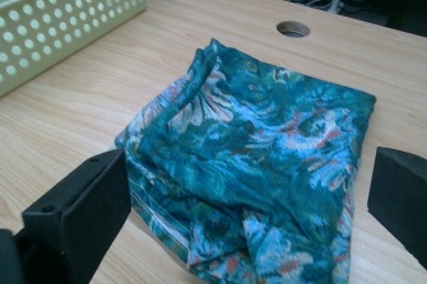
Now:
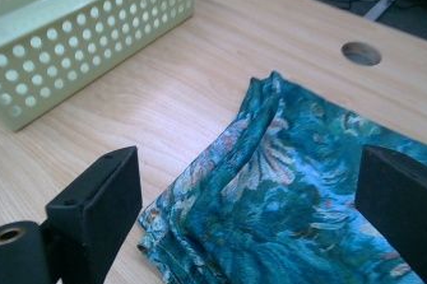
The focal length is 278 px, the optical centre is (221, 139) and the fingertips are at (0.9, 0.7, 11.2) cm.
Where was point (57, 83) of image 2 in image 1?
[22, 62]
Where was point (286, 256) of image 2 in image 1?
[224, 168]
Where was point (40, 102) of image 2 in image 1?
[6, 79]
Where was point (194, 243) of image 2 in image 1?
[147, 164]
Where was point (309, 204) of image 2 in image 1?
[245, 133]
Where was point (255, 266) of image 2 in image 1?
[198, 176]
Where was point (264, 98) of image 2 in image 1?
[205, 59]
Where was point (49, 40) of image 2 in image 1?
[11, 20]
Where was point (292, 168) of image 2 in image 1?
[231, 110]
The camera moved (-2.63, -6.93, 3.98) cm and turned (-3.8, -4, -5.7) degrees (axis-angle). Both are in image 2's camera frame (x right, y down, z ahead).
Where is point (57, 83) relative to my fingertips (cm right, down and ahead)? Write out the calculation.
Same point in image 1: (22, 62)
Lens distortion: small
With the camera's turn undone = (22, 62) rotated by (3.8, 4, 5.7) degrees = (55, 28)
Parallax in y = 28 - 83 = -55 px
Pixels from centre = 28 - 139 = -111 px
Depth = (focal length · move down - pixels from centre · move ahead) / parallax = (278 · (-6.93) - (-111) · 3.98) / (-55) = (-1926.54 - (-441.78)) / (-55) = -1484.76 / (-55) = 27.0 cm
Right of the camera ≈ -16.0 cm
Down from the camera ≈ -5.6 cm
From the fingertips = (right, down, depth) - fingertips = (-16.0, -5.6, 27.0) - (0.9, 0.7, 11.2) = (-16.9, -6.3, 15.8) cm
Would closing now pinch that exact spot? no
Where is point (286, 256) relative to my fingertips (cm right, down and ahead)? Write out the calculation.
Same point in image 1: (224, 168)
Lens distortion: small
With the camera's turn undone = (224, 168) rotated by (3.8, 4, 5.7) degrees = (241, 151)
Parallax in y = 151 - 256 = -105 px
Pixels from centre = 151 - 139 = 12 px
Depth = (focal length · move down - pixels from centre · move ahead) / parallax = (278 · (-6.93) - 12 · 3.98) / (-105) = (-1926.54 - 47.76) / (-105) = -1974.3 / (-105) = 18.8 cm
Right of the camera = (x - centre x) · depth / focal length = (286 - 221) · 18.8 / 278 = 4.4 cm
Down from the camera = (y - centre y) · depth / focal length = (256 - 139) · 18.8 / 278 = 7.9 cm
From the fingertips = (right, down, depth) - fingertips = (4.4, 7.9, 18.8) - (0.9, 0.7, 11.2) = (3.5, 7.2, 7.6) cm
Would closing now pinch that exact spot? no
